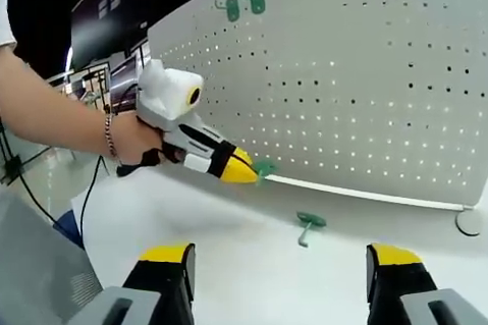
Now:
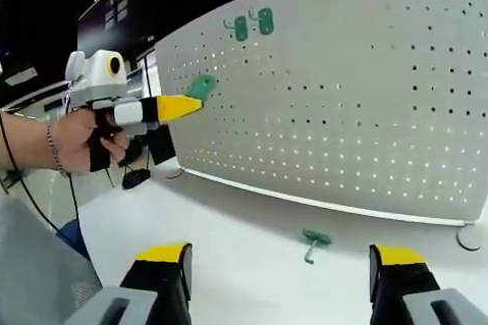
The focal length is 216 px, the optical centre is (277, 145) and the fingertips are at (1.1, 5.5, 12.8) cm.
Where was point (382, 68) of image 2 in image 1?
[376, 46]
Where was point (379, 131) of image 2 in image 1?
[374, 110]
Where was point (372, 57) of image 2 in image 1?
[366, 34]
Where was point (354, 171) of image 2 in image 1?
[348, 151]
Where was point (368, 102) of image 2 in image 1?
[362, 80]
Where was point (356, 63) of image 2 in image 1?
[349, 41]
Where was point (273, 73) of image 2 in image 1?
[265, 52]
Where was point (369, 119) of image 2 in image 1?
[363, 97]
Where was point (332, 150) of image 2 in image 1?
[326, 129]
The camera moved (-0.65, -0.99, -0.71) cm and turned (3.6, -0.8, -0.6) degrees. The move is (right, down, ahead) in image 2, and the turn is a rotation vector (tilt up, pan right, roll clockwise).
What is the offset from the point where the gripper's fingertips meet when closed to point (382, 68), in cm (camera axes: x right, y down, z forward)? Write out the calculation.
In image 1: (376, 46)
Lens distortion: too large to triangulate
Depth by eye ~ 23.8 cm
Right of the camera ~ 13.3 cm
Down from the camera ~ -9.7 cm
Offset = (right, down, depth) - fingertips = (13.3, -9.7, 23.8) - (1.1, 5.5, 12.8) = (12.2, -15.2, 11.0) cm
Is that point where the fingertips would close? no
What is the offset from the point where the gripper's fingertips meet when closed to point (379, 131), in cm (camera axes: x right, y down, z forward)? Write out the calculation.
In image 1: (374, 110)
Lens distortion: small
Without the rotation = (374, 110) rotated by (-3.6, 0.8, 0.6) degrees = (377, 125)
Parallax in y = 125 - 131 = -6 px, too small to triangulate
Depth by eye ~ 27.0 cm
Right of the camera ~ 13.9 cm
Down from the camera ~ -1.8 cm
Offset = (right, down, depth) - fingertips = (13.9, -1.8, 27.0) - (1.1, 5.5, 12.8) = (12.8, -7.3, 14.2) cm
Is that point where the fingertips would close? no
